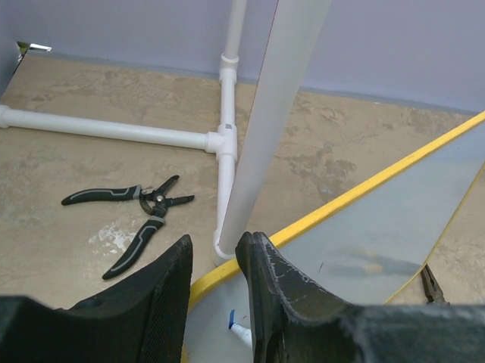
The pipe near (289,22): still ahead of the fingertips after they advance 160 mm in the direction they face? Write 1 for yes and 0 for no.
0
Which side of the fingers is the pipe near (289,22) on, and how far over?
31 mm right.
